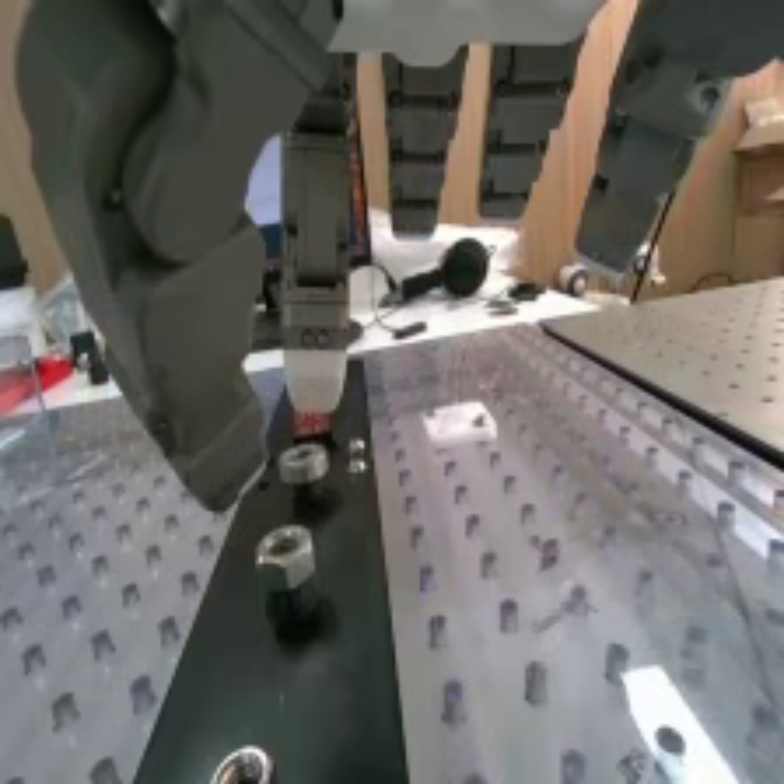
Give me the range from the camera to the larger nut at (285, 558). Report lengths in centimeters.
Estimated at 15.8 cm.

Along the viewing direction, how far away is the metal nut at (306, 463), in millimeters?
It's roughly 224 mm from the lens.

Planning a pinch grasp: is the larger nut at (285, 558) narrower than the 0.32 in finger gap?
No

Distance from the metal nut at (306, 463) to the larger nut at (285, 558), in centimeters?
They're about 6.8 cm apart.

